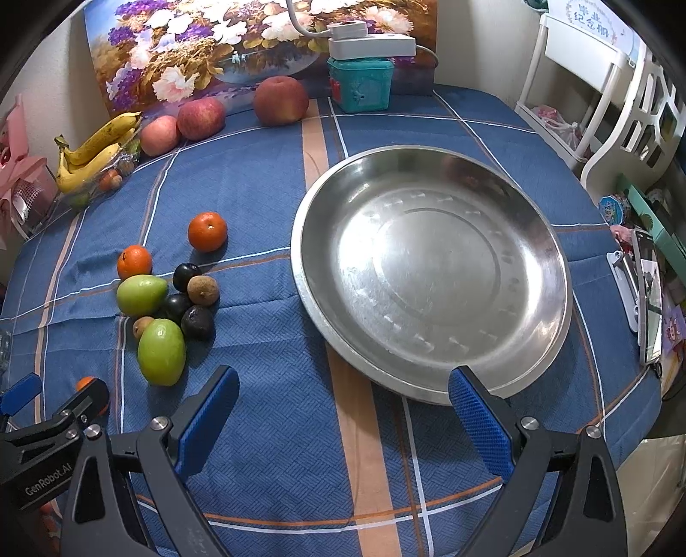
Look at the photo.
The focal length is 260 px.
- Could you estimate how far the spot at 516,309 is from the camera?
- ~187 millimeters
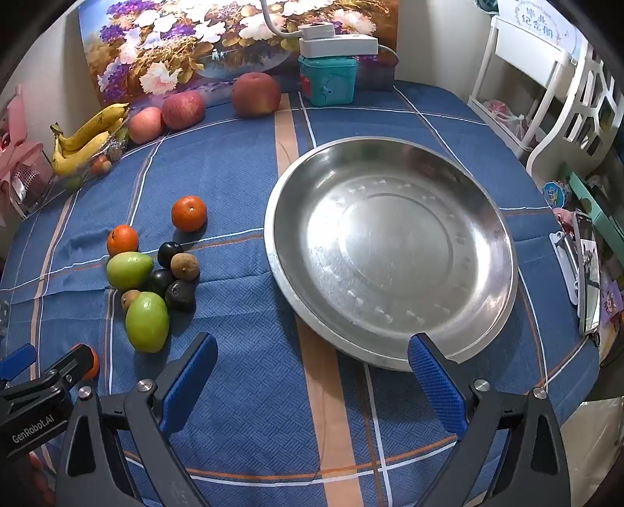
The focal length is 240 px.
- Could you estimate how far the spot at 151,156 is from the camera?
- ~284 millimeters
